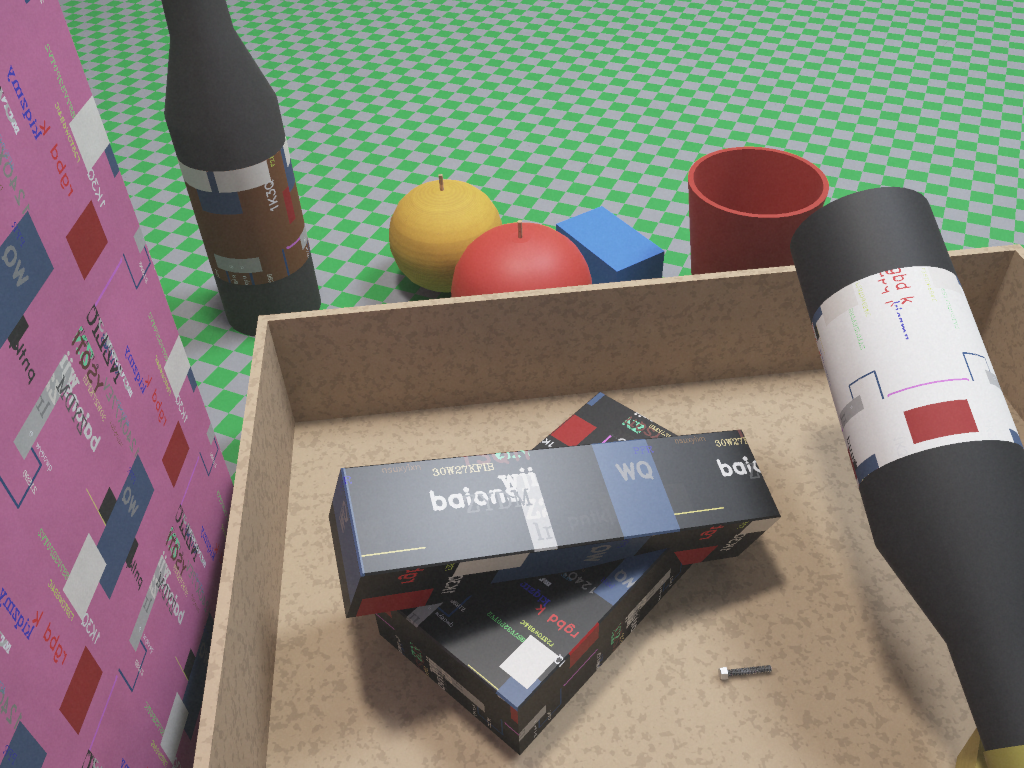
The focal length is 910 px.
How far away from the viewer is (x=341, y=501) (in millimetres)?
351

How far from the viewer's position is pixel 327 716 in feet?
1.234

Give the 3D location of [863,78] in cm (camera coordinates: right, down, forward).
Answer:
(31.0, -27.0, 80.4)

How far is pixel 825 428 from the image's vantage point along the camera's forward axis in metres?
0.488

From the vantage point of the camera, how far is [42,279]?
9.45 inches

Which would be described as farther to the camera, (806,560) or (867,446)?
(806,560)

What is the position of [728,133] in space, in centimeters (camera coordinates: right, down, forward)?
(17.5, -20.3, 73.7)

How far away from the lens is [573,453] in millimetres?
381

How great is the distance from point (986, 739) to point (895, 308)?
0.156 m

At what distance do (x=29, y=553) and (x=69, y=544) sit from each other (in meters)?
0.020

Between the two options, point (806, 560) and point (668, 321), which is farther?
point (668, 321)

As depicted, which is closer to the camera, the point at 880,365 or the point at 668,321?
the point at 880,365

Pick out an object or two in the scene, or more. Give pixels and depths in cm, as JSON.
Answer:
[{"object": "cup", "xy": [752, 193], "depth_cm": 55.4}, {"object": "box", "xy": [539, 515], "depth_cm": 35.9}]

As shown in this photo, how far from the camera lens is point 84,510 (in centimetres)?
26.1

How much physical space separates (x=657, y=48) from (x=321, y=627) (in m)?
0.664

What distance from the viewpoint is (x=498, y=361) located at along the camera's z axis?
49.1 cm

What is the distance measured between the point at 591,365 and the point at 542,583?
6.21 inches

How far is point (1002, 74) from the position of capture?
80.1cm
